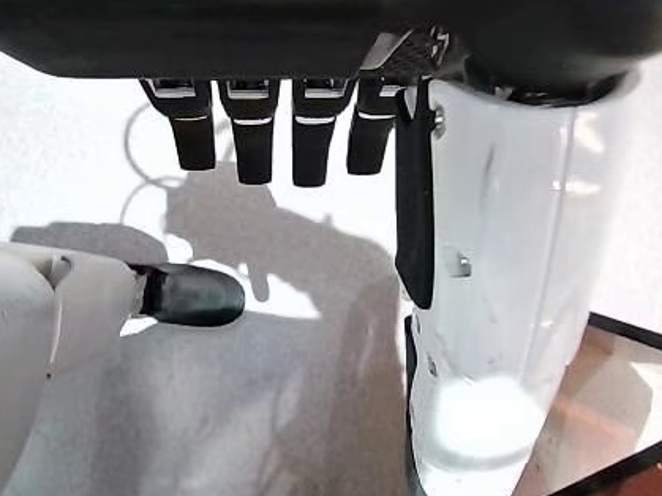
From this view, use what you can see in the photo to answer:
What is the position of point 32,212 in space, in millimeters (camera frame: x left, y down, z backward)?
(301, -35, -488)

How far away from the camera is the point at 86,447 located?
0.495 m

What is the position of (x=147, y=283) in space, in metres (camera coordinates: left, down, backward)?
(0.170, 0.033, -0.462)

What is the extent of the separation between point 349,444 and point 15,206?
423mm

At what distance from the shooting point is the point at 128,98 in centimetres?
51.2

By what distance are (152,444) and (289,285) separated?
0.209 meters

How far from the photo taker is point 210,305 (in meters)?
0.495

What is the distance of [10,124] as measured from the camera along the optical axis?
0.485 metres

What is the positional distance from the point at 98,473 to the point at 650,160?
2.347ft

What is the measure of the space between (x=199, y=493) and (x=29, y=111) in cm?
42.4

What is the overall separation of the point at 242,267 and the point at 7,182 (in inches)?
9.91

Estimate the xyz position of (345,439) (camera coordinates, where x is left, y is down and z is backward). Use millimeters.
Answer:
(-13, 202, -556)

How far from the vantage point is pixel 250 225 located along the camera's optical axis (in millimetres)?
539

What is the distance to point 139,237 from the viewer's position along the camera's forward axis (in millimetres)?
511

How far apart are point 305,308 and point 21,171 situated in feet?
1.064

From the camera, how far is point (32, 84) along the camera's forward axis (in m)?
0.490

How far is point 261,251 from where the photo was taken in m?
0.541

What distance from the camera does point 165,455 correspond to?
51.2 centimetres
